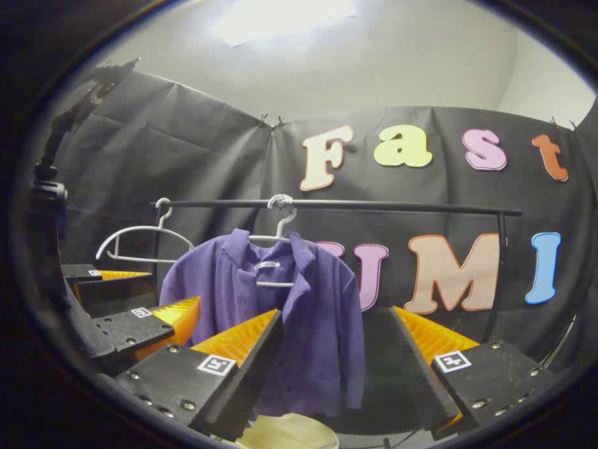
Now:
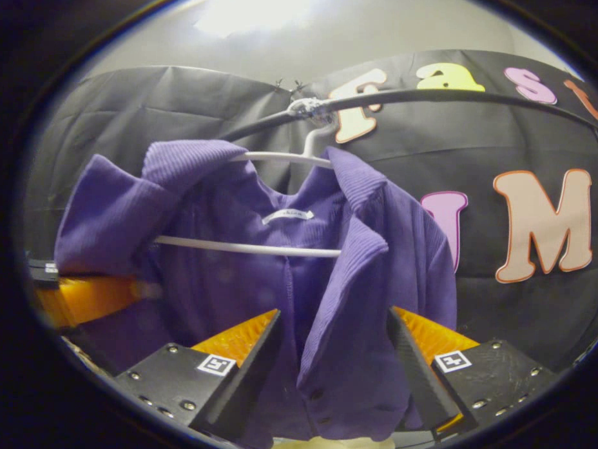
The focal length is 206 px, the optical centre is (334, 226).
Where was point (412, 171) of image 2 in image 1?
[351, 225]
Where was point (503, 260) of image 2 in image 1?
[410, 298]
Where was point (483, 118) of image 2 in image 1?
[420, 186]
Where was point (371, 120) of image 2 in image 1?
[330, 176]
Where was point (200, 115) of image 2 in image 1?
[192, 144]
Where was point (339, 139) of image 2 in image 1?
[302, 187]
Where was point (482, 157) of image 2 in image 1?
[407, 221]
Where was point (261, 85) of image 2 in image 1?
[249, 118]
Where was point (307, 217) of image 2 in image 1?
[276, 266]
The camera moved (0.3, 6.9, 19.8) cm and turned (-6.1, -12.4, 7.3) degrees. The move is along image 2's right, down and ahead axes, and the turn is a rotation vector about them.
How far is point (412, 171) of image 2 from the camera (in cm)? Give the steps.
In image 1: (351, 225)
Lens distortion: too large to triangulate
Depth by eye: about 52.0 cm
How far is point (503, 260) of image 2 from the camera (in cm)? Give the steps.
In image 1: (410, 298)
Lens distortion: too large to triangulate
Depth by eye: about 36.5 cm
